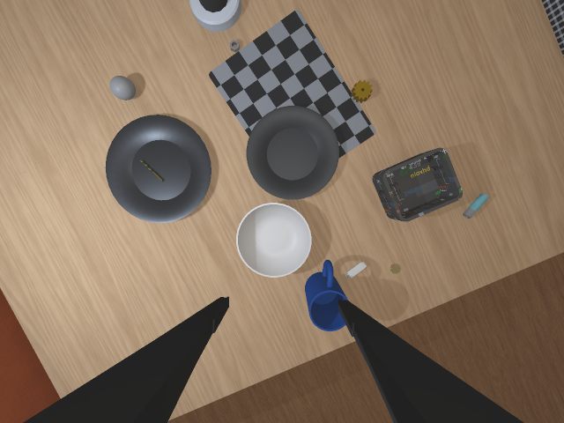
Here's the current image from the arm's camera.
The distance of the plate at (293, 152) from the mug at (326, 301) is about 29.6 cm.
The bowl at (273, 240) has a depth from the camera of 46.2 cm.
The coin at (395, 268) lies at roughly 46.1 cm from the camera.
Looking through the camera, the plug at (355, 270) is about 46.0 cm away.
